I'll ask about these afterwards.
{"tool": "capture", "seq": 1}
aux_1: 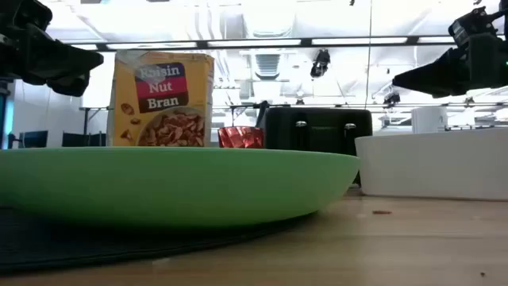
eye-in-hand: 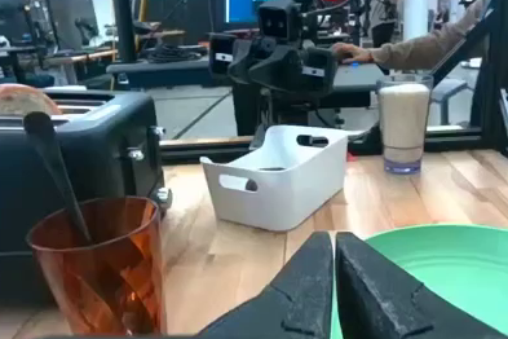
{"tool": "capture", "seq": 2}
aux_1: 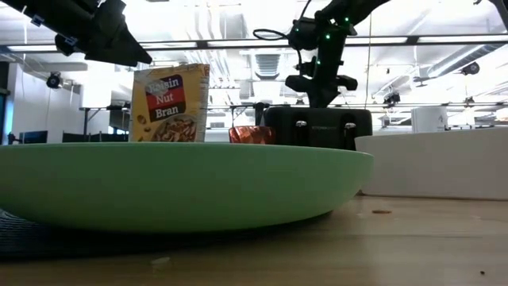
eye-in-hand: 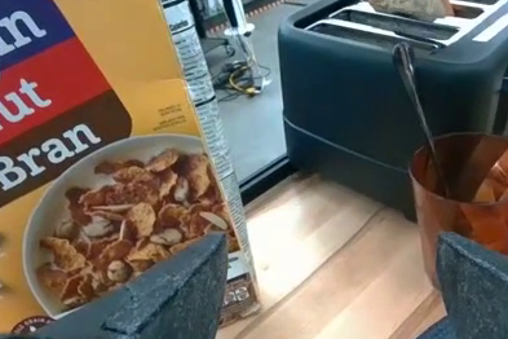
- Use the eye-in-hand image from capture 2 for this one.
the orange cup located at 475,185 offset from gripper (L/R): 5.5 inches right
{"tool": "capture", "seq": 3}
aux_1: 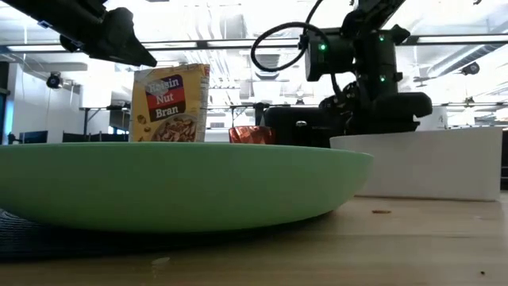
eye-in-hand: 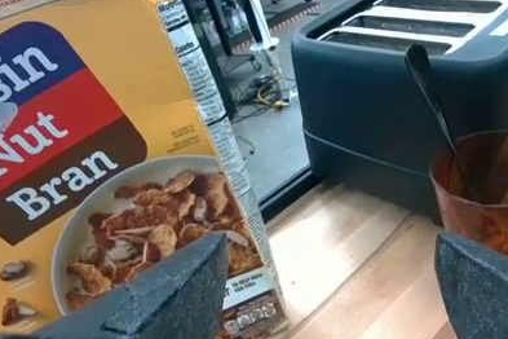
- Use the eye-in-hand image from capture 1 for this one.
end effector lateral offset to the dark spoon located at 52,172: 7.9 inches left
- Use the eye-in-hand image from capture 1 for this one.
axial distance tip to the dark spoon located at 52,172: 8.3 inches
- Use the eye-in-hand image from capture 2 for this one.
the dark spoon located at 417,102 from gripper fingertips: 9.6 inches
